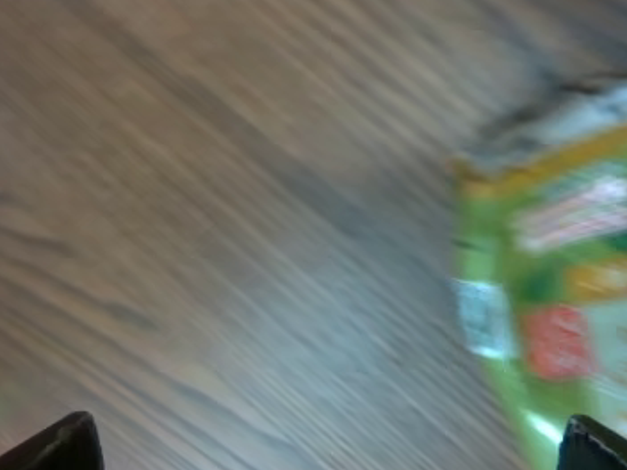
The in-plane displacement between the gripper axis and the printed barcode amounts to 0.03 meters to the right and 0.00 meters up.
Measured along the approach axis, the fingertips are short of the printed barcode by 0.04 meters.
